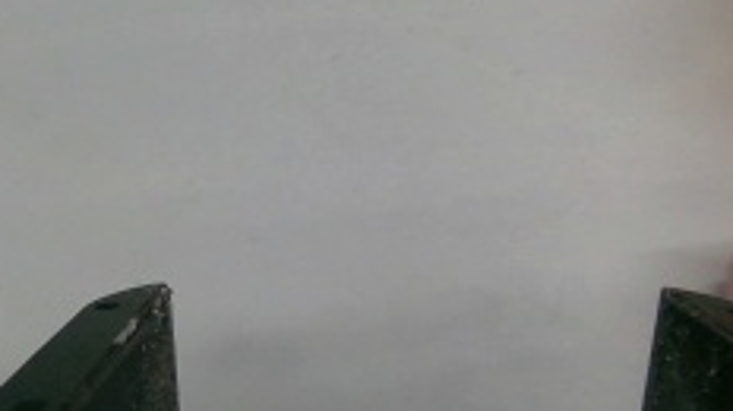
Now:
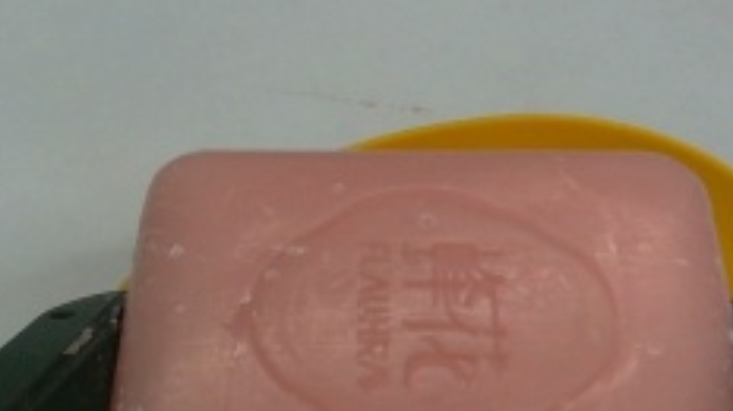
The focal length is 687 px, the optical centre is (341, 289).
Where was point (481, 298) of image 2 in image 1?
out of view
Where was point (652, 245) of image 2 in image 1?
out of view
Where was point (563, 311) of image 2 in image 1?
out of view
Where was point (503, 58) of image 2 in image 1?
out of view
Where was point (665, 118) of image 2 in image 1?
out of view
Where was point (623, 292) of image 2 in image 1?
out of view
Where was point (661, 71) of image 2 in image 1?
out of view
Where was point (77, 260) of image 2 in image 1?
out of view
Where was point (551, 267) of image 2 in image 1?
out of view
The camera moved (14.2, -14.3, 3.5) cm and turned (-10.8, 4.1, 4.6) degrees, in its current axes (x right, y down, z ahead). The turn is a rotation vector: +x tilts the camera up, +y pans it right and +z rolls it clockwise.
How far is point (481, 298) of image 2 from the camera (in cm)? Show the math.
In image 1: out of view, so can't triangulate
Depth by eye ≈ 8.1 cm
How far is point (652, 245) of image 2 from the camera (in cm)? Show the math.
In image 1: out of view, so can't triangulate
Depth by eye ≈ 8.3 cm
